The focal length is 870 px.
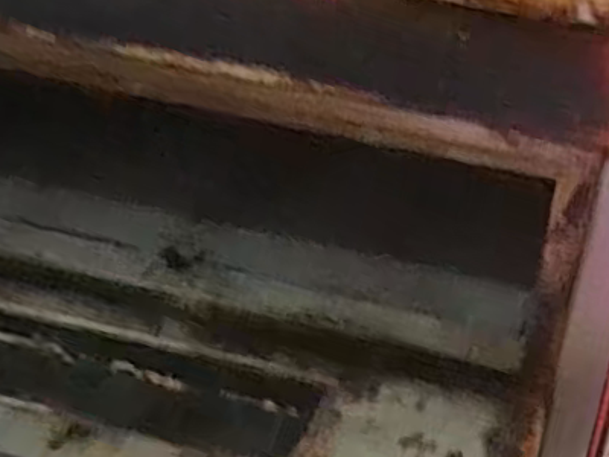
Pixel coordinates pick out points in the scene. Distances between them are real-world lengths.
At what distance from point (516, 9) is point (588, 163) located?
0.219m

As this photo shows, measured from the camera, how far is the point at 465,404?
2.759 feet

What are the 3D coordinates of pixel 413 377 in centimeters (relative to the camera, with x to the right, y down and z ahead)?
(11.2, 15.2, 88.5)

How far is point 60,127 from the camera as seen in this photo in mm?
1300

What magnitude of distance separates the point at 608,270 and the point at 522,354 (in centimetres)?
17.4

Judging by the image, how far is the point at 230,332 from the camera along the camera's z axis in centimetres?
95.6

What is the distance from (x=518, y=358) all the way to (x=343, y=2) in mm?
422

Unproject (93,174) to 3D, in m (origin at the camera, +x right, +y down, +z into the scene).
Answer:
(-0.289, -0.077, 1.303)

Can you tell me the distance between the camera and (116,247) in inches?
45.05

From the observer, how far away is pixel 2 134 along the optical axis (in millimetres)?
1281

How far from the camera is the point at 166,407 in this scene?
35.53 inches

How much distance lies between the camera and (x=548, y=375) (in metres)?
0.826

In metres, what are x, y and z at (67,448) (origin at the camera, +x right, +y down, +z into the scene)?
(-0.194, 0.185, 0.784)

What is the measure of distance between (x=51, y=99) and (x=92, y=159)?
9.7 centimetres

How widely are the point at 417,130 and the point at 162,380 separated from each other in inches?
14.65

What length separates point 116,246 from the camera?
1.145 m
